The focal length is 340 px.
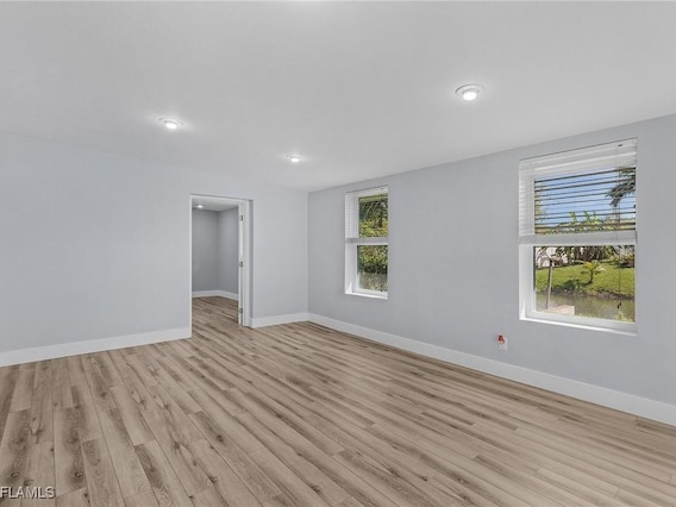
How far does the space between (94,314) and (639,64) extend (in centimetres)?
564

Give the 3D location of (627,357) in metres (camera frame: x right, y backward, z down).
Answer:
(2.37, -2.68, 0.85)

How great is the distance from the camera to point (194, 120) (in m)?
3.06

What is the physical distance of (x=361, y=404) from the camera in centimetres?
290

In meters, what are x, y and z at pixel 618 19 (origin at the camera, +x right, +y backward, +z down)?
(1.33, -1.56, -1.11)

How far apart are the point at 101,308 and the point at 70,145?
6.49ft

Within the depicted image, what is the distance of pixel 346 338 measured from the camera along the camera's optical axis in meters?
5.08

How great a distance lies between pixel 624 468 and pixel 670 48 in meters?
2.40

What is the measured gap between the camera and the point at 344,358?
4.13 metres

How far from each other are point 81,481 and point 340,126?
302 centimetres

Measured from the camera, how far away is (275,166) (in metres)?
4.55

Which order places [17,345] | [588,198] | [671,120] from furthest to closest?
[17,345] > [588,198] > [671,120]

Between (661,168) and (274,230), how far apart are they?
4.99 meters

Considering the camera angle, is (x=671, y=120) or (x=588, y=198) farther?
(x=588, y=198)

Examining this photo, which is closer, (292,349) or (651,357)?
(651,357)

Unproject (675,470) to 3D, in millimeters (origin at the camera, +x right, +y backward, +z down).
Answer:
(2020, -1949, 1300)

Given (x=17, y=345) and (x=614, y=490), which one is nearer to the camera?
(x=614, y=490)

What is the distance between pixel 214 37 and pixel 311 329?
4.50 meters

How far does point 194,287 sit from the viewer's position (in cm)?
934

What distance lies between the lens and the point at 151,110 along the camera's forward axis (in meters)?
2.86

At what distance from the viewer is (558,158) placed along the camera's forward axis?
3.13 metres

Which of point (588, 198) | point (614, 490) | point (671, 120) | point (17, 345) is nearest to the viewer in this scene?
point (614, 490)

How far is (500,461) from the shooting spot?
2073mm
